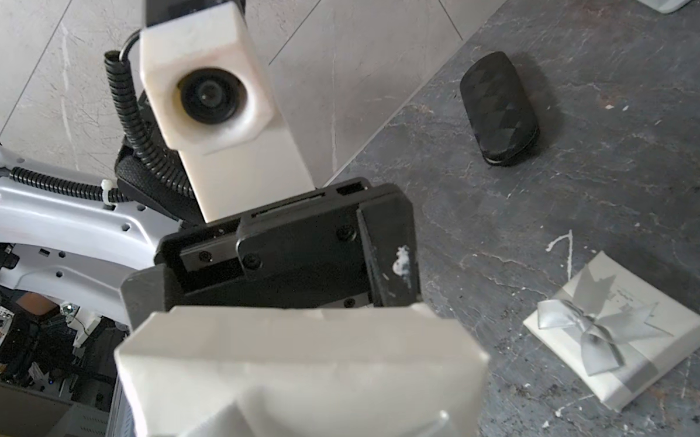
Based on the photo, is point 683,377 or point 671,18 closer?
point 683,377

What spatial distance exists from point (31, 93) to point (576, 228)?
2.400 ft

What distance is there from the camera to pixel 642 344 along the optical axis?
0.858 feet

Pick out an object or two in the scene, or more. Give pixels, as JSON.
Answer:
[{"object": "box", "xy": [297, 368]}]

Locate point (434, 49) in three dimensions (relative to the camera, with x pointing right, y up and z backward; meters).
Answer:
(0.135, 0.260, -0.702)

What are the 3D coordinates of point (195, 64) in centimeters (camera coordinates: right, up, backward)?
(-4.0, 3.7, -10.2)

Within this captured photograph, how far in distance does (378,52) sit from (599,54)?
327mm

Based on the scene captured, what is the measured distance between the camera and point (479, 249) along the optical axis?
422mm

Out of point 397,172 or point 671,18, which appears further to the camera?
point 397,172

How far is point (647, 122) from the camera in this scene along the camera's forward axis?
0.376 m

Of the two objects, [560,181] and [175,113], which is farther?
[560,181]

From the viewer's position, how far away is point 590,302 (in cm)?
29.3

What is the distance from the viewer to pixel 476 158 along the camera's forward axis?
48.8cm

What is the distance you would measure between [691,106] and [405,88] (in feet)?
1.394

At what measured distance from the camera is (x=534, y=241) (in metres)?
0.386

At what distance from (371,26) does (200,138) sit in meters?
0.600

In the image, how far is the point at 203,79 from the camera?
4.26 inches

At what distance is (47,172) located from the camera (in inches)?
10.95
